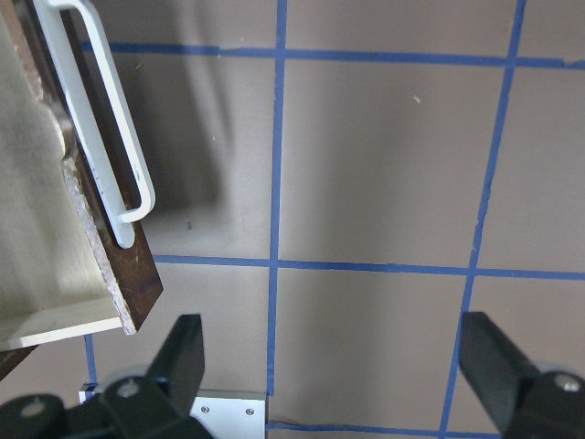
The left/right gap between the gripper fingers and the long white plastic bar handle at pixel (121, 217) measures 15.3 centimetres to the left.
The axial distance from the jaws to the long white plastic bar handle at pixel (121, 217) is 17.1 centimetres.
